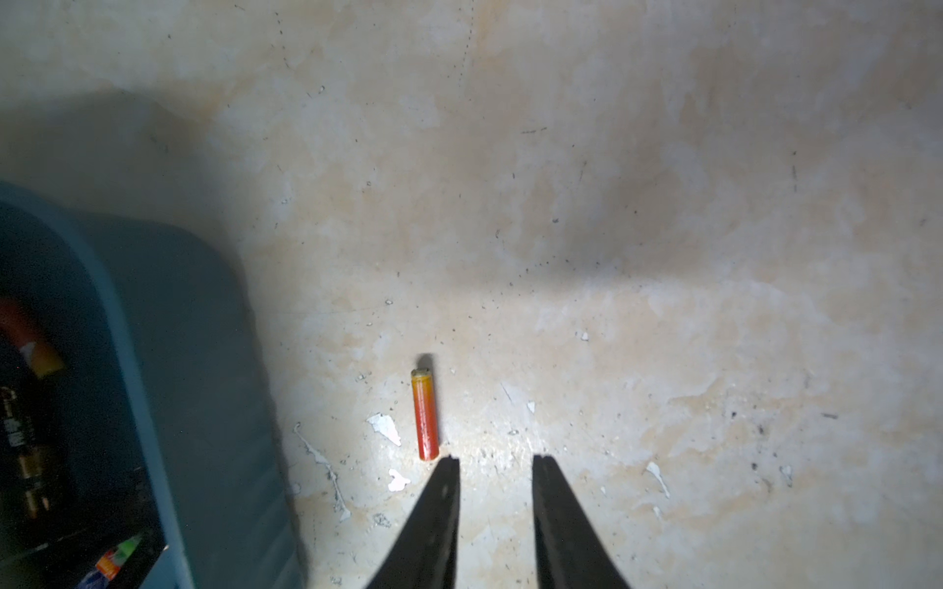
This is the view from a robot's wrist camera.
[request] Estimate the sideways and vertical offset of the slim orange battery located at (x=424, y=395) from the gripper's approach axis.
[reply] The gripper should go 2.8 centimeters left and 2.8 centimeters down.
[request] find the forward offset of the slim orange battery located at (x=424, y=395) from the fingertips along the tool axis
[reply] 6.1 centimeters along the approach axis.
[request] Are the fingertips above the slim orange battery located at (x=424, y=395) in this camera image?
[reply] No.
